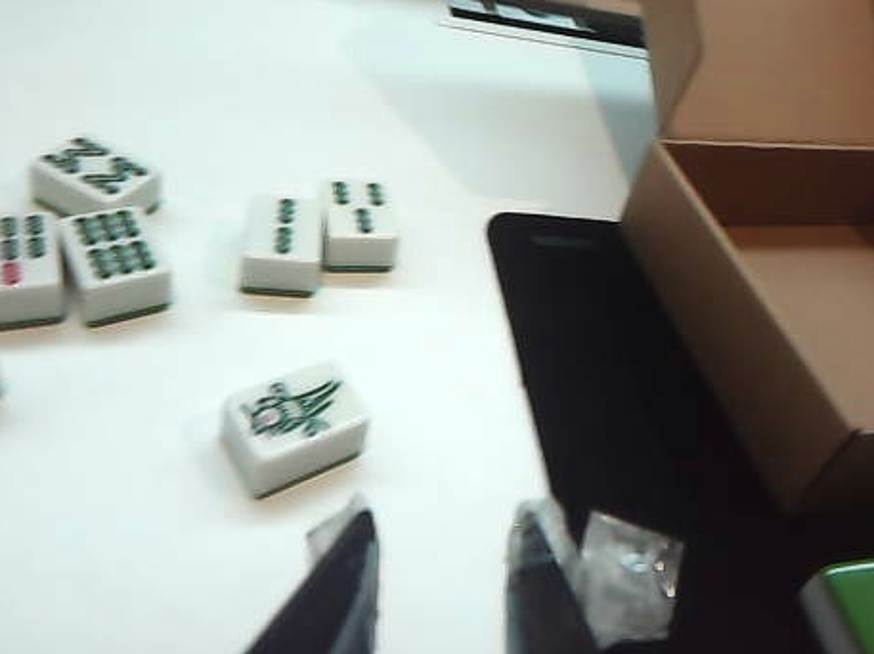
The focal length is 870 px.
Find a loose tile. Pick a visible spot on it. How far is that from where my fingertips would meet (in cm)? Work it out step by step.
Where the fingertips would meet: pixel (445, 547), depth ≈ 9.5 cm
Loose tile: pixel (291, 425), depth ≈ 30.7 cm
Ahead = object depth - fingertip depth = 30.7 - 9.5 = 21.2 cm
Right of the fingertips ≈ -7.5 cm
Down from the fingertips ≈ 4.2 cm
Distance = sqrt(ahead^2 + right^2 + down^2) = sqrt(21.2^2 + (-7.5)^2 + 4.2^2) = 22.9 cm
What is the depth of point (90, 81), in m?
0.463
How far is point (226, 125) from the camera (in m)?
0.466
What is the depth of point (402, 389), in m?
0.360
